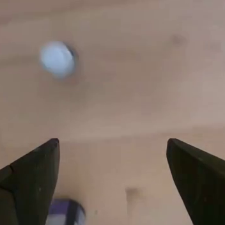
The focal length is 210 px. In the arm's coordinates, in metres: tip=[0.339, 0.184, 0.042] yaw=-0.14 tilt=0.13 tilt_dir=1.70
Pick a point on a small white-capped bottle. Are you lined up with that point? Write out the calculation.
Small white-capped bottle: at (57, 59)
Spot straight below the gripper: (106, 126)
Gap right in the image ≈ -0.029 m
Gap up in the image ≈ 0.047 m
Image right, in the arm's axes = (cos(yaw), sin(yaw)) = (cos(-0.14), sin(-0.14)) = (0.990, -0.140)
Image up, in the arm's axes = (-sin(yaw), cos(yaw)) = (0.140, 0.990)
Move = gap right * image right + gap up * image up = -0.029 * (0.990, -0.140) + 0.047 * (0.140, 0.990) = (-0.022, 0.051) m
Goal = tip + move = (0.339, 0.184) + (-0.022, 0.051) = (0.317, 0.235) m
Distance to move = sqrt((-0.022)^2 + 0.051^2) = 0.056 m
Lined up (within 0.02 m)? 0.056 >= 0.02, so no
